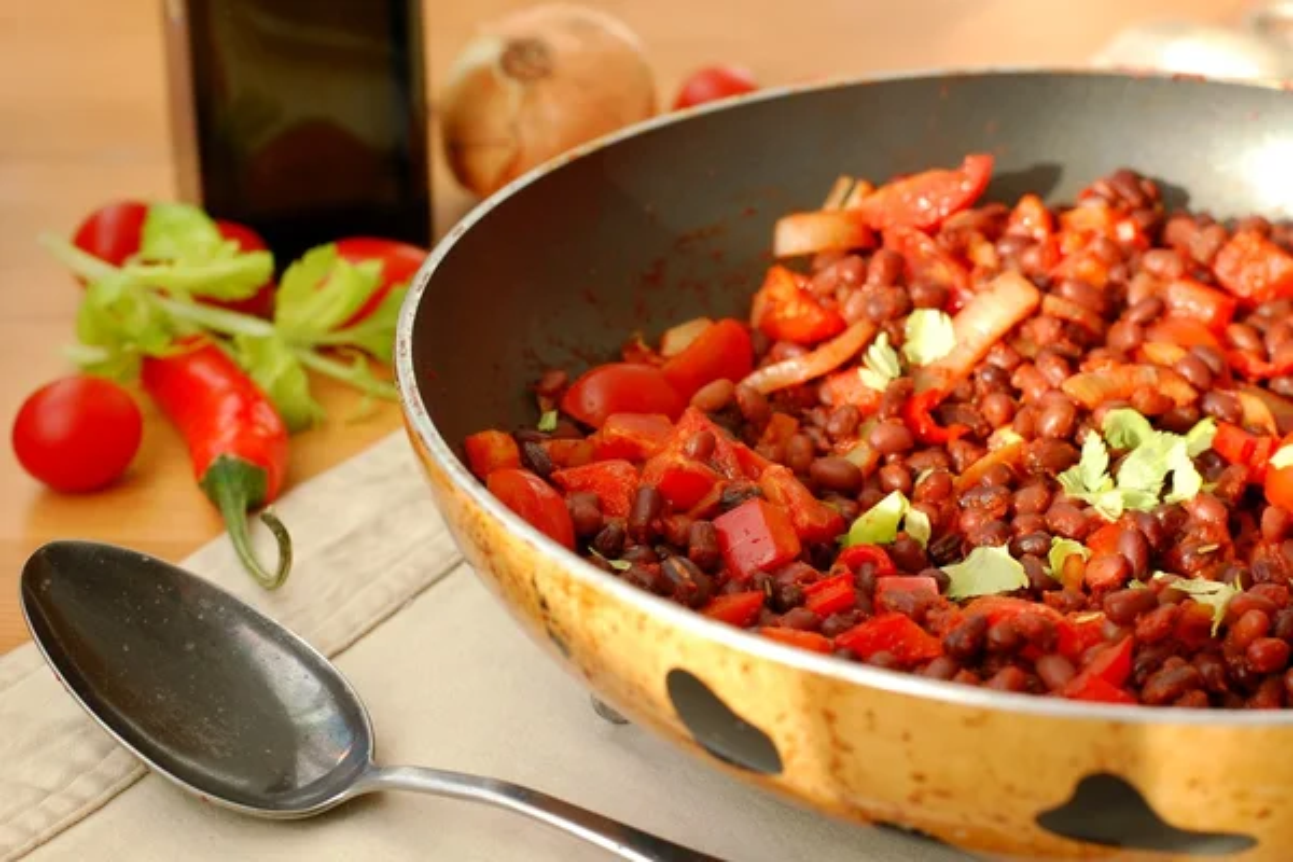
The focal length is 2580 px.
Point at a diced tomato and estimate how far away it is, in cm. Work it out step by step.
Pixel: (927, 195)
Edge pixels: (865, 216), (990, 173)
Apparent span = √((990 - 865)² + (216 - 173)²) = 132 px
Real span ≈ 3.3 cm
Distance = focal length × real span / apparent span = 2580 × 3.3 / 132 = 64.5 cm
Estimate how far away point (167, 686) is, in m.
0.542
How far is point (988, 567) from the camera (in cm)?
54.9
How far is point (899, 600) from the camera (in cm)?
52.3
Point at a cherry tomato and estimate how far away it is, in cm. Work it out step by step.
Pixel: (78, 434)
Edge pixels: (14, 449), (141, 416)
Apparent span = √((141 - 14)² + (449 - 416)²) = 131 px
Real span ≈ 3.2 cm
Distance = focal length × real span / apparent span = 2580 × 3.2 / 131 = 63.0 cm
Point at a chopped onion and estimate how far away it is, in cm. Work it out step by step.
Pixel: (813, 360)
Edge pixels: (746, 384), (873, 332)
Apparent span = √((873 - 746)² + (384 - 332)²) = 137 px
Real span ≈ 3.3 cm
Distance = focal length × real span / apparent span = 2580 × 3.3 / 137 = 62.1 cm
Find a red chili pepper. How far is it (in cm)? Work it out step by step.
Pixel: (227, 442)
Edge pixels: (186, 343), (285, 578)
Apparent span = √((285 - 186)² + (578 - 343)²) = 255 px
Real span ≈ 6.3 cm
Distance = focal length × real span / apparent span = 2580 × 6.3 / 255 = 63.7 cm
